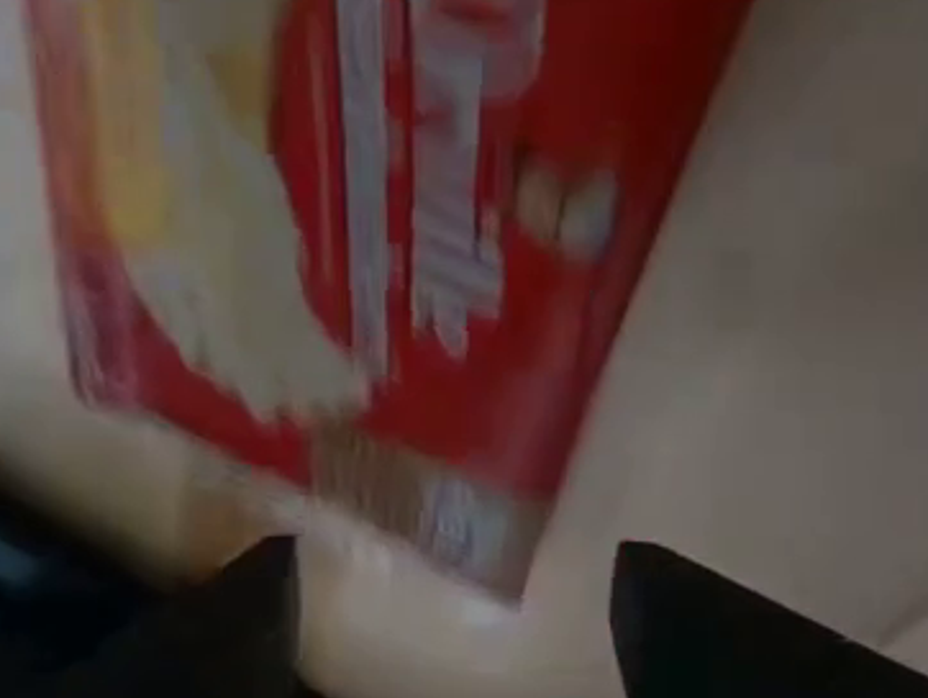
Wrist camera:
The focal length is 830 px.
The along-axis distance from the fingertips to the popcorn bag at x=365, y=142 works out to 23mm.
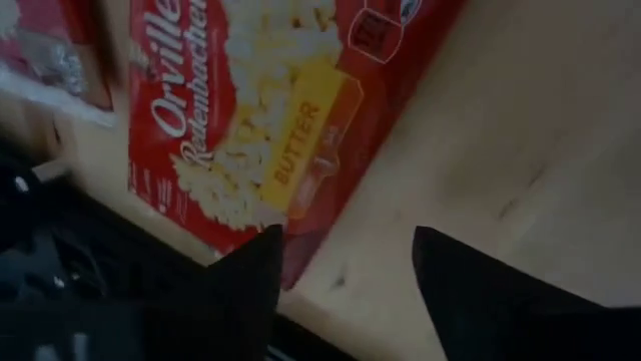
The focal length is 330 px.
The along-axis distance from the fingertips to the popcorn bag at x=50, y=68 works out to 76mm.
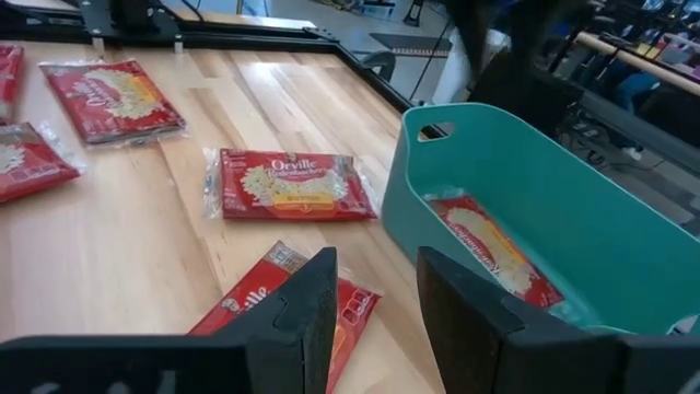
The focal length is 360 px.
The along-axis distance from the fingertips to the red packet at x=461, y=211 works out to 295mm.
